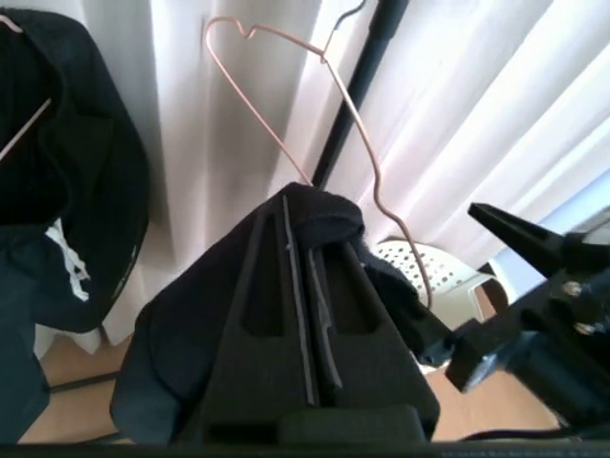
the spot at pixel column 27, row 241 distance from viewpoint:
14.6 inches.
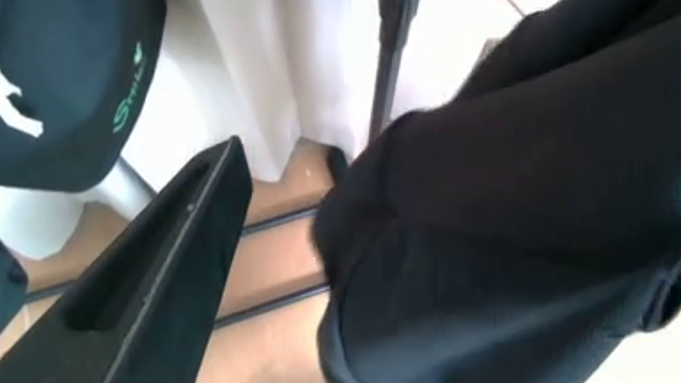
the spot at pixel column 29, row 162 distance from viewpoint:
21.0 inches.
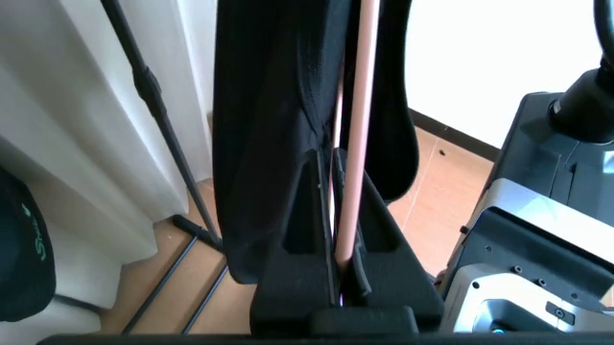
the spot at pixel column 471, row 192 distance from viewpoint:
54.3 inches.
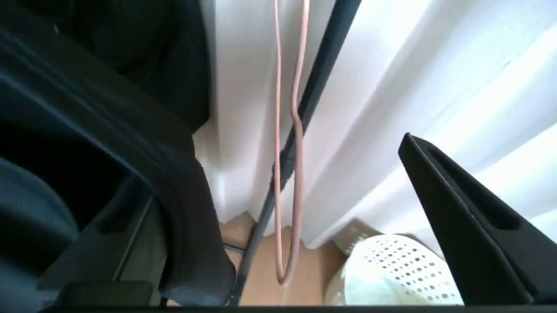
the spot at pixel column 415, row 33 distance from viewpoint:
18.5 inches.
